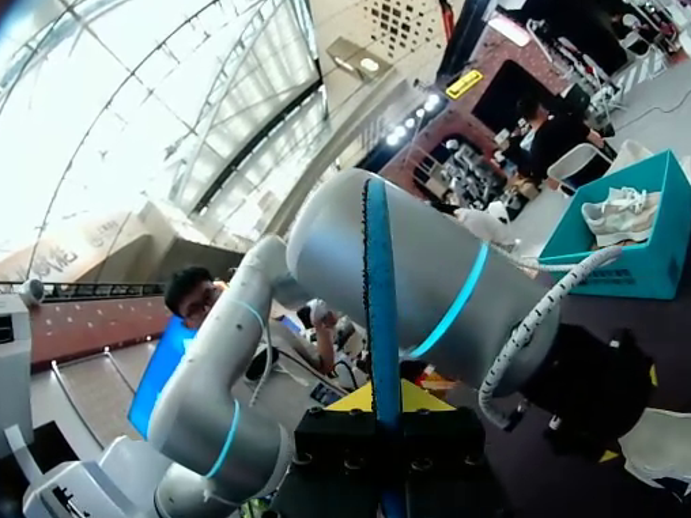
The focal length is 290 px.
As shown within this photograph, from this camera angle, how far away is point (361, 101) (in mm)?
6217

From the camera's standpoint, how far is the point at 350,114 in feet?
20.973

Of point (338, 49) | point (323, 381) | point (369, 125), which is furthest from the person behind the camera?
point (369, 125)

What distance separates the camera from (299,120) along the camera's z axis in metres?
6.555

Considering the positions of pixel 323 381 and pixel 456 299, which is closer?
pixel 456 299

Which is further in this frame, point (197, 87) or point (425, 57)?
point (425, 57)

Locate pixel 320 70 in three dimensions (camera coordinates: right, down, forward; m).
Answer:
(-0.816, -4.716, 6.042)

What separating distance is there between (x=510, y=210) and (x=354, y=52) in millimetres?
5019

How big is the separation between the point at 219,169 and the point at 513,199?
5959 mm

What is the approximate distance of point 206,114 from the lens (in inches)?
185.20

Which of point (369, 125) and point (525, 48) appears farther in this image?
point (369, 125)

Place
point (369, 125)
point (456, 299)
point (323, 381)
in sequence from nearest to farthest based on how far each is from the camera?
point (456, 299)
point (323, 381)
point (369, 125)

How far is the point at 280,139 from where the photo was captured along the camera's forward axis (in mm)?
6555

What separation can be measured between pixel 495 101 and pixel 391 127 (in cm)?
287.2

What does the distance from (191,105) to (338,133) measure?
365.8 centimetres

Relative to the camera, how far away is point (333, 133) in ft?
21.806

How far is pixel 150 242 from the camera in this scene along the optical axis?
471.0 cm

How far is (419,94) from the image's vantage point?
6.217 metres

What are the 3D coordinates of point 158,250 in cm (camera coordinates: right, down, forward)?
(-366.9, -21.2, 471.5)

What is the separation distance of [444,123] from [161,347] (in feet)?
23.307

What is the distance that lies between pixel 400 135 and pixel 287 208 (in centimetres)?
355.7

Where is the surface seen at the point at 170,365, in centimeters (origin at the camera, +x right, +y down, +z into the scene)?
(-94.3, 52.5, 122.9)

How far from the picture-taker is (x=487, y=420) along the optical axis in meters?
0.544
